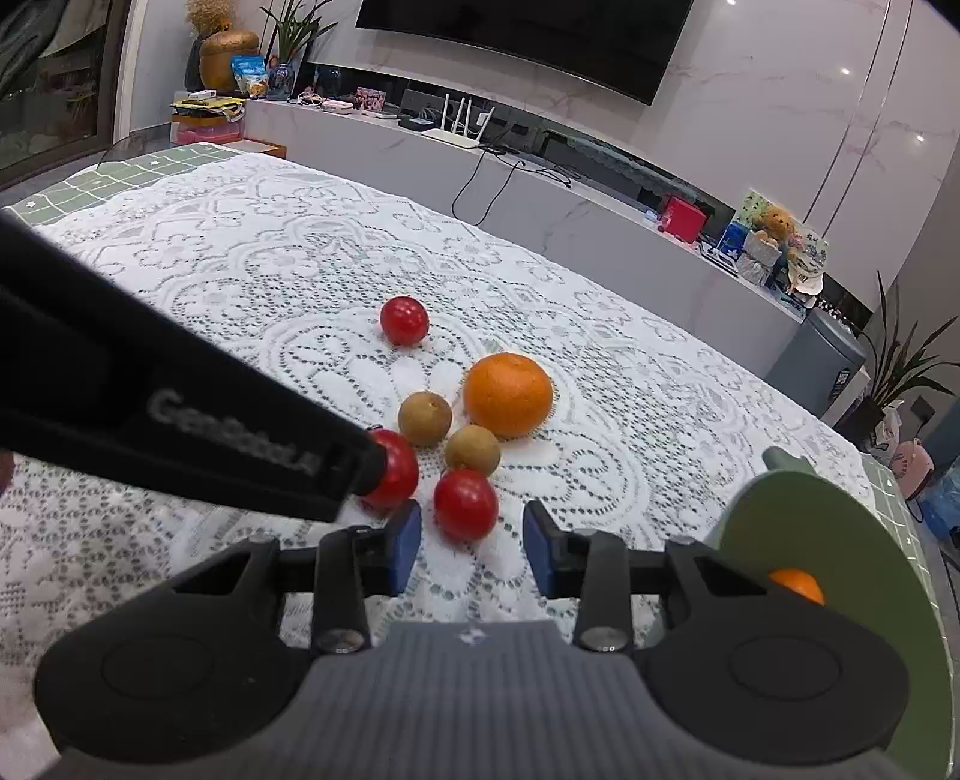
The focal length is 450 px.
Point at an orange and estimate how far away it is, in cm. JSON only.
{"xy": [508, 393], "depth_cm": 22.5}
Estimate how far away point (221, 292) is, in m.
0.267
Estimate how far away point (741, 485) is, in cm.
28.1
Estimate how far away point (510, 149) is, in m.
1.503
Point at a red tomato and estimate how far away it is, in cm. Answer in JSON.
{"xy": [465, 499], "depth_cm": 18.0}
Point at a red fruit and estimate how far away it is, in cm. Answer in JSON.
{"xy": [398, 483], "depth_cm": 17.9}
